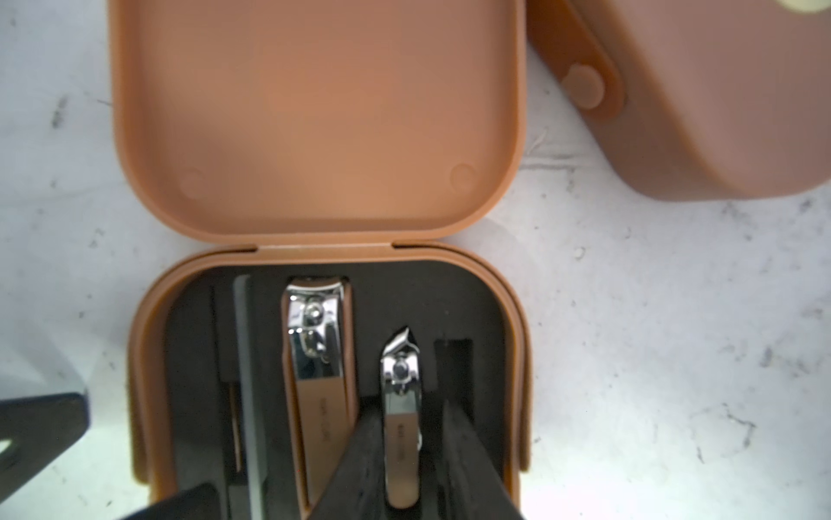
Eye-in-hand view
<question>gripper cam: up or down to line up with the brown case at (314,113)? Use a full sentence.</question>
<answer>In my own camera frame, to point at the brown case at (314,113) I have to go up.</answer>
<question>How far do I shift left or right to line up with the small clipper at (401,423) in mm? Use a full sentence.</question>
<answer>The left/right displacement of the small clipper at (401,423) relative to the tool tip is 3 millimeters to the left.</answer>
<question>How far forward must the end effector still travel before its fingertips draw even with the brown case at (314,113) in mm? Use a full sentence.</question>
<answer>The fingertips would draw even with the brown case at (314,113) after a forward move of 30 millimeters.</answer>
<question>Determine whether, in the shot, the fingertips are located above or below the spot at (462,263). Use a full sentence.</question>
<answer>The fingertips appear below the spot at (462,263) in the shot.</answer>
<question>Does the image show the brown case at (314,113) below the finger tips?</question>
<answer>No.</answer>
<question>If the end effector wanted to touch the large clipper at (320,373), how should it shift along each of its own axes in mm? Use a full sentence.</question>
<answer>I can touch the large clipper at (320,373) with my fingertips by moving 25 millimeters to the left, 25 millimeters up and 5 millimeters back.</answer>
